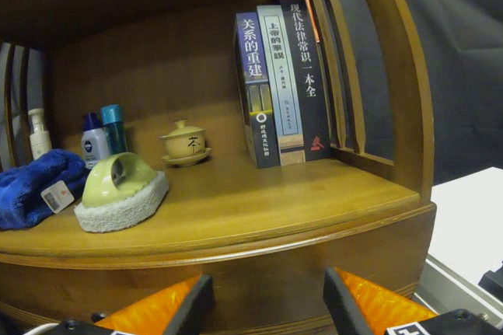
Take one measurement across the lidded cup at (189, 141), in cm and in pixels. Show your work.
Actual size ≈ 7.3 cm
Endpoints: (165, 148), (205, 137)
Size in the image = √((205 − 165)² + (148 − 137)²) = 41 px
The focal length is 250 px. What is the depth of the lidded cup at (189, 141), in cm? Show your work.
Distance = focal length × actual size ÷ size in the image = 250 × 7.3 ÷ 41 = 44.5 cm
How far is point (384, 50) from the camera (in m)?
0.166
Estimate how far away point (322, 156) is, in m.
0.347
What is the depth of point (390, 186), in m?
0.201
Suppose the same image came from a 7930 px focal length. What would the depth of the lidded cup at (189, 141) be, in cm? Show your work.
Distance = focal length × actual size ÷ size in the image = 7930 × 7.3 ÷ 41 = 1411.9 cm
